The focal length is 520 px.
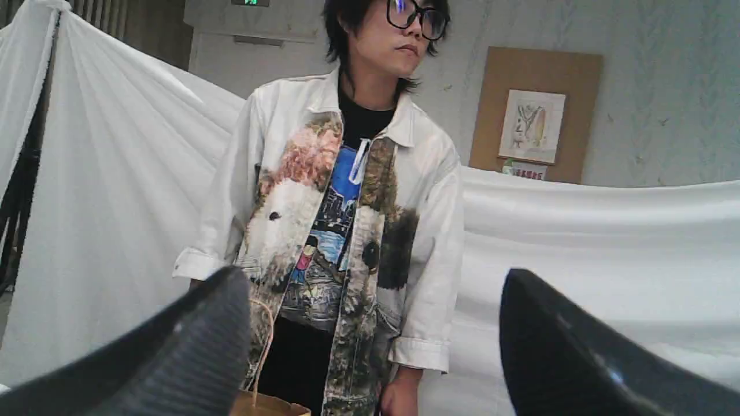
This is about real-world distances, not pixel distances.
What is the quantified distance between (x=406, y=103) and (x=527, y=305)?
66.1cm

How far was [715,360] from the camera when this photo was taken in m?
0.97

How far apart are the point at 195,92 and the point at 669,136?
7.163 feet

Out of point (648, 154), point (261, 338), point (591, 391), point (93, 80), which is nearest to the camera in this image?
point (591, 391)

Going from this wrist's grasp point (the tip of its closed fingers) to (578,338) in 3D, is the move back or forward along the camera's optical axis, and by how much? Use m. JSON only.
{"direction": "back", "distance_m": 0.036}

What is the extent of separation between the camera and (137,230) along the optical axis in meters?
1.09

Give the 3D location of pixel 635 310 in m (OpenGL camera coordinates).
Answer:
(0.494, -0.253, -1.008)

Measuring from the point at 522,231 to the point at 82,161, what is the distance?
0.91m

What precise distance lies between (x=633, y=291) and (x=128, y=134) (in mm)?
1044

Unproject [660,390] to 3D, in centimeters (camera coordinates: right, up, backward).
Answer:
(3.7, -2.8, -6.8)

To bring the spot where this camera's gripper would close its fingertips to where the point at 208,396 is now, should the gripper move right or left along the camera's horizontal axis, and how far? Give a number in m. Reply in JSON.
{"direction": "left", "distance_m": 0.030}

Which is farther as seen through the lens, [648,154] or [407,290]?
[648,154]

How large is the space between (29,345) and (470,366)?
35.09 inches

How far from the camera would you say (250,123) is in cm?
72.8

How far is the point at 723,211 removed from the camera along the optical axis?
3.143ft

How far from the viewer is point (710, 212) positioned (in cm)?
96.3

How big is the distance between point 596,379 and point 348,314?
2.078 feet

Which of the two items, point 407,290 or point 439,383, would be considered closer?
point 407,290

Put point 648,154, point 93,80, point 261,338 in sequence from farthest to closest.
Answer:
point 648,154 > point 93,80 > point 261,338

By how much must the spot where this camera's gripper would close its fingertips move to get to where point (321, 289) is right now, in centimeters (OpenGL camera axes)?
(-7.0, -11.7, -56.4)

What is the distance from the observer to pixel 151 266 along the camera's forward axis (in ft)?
3.58

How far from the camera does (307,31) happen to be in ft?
10.78

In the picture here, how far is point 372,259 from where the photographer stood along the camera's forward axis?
2.290ft

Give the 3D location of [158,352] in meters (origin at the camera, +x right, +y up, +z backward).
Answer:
(-0.032, -0.026, -0.079)

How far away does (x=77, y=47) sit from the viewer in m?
1.06

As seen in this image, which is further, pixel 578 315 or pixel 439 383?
pixel 439 383

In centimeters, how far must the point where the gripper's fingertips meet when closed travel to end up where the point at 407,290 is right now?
66.0
